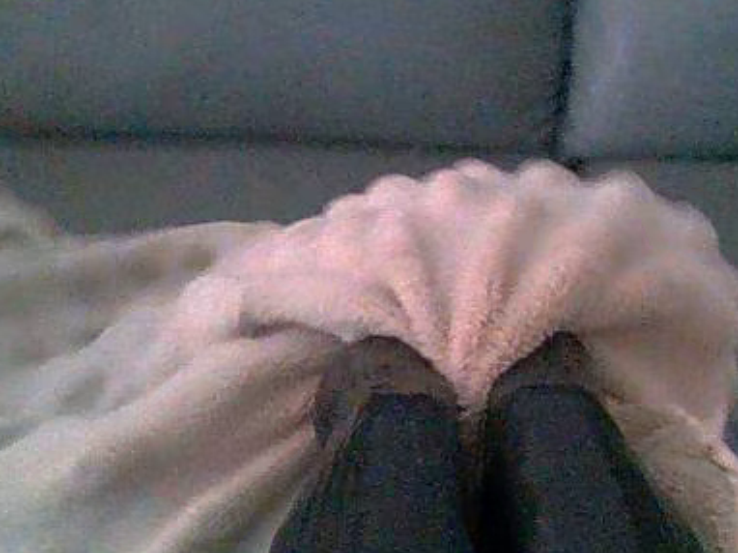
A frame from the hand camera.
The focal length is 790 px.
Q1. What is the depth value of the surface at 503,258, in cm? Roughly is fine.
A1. 10 centimetres.

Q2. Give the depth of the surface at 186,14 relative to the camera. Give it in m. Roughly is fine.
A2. 0.63 metres.

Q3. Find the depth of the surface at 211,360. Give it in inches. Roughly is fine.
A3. 4 inches.

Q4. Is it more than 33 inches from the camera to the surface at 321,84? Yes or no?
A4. No.

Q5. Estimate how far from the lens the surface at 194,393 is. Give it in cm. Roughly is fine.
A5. 10 centimetres.

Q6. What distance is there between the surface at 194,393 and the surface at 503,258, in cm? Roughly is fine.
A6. 4 centimetres.

